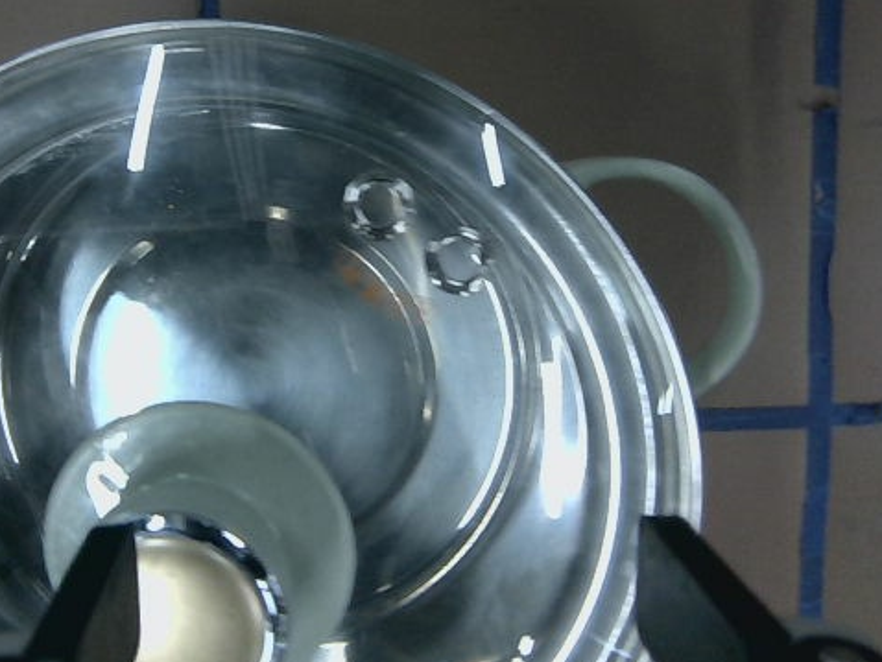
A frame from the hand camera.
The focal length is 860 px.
**Question:** Estimate the vertical offset, in the tool frame, from the end-effector axis to the lid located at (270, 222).
**Answer:** 46 mm up

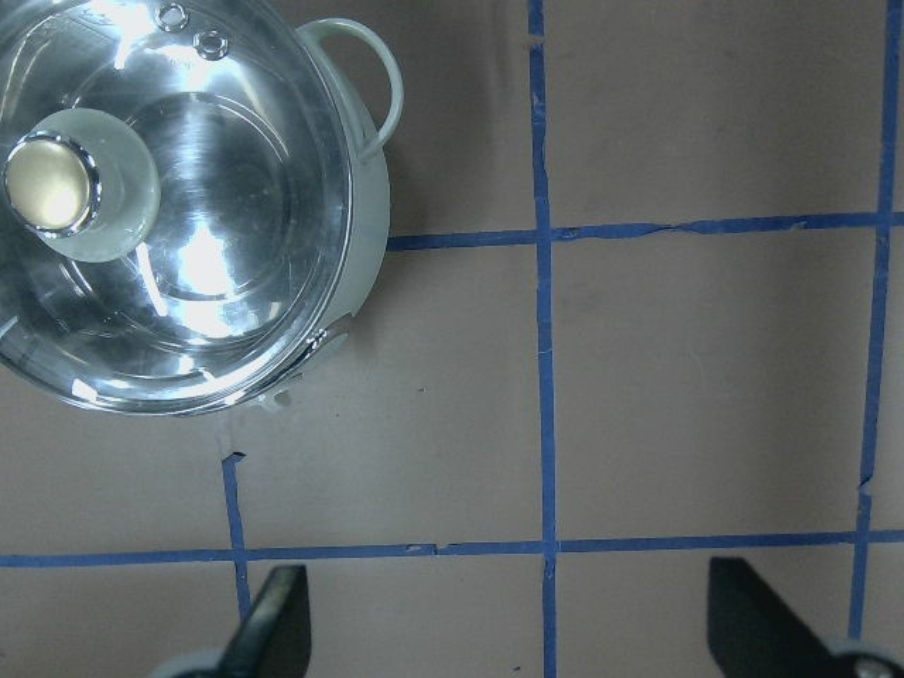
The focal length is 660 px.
**Question:** Estimate the vertical offset, in the tool frame, from the end-effector axis to the lid located at (149, 62).
**Answer:** 187 mm up

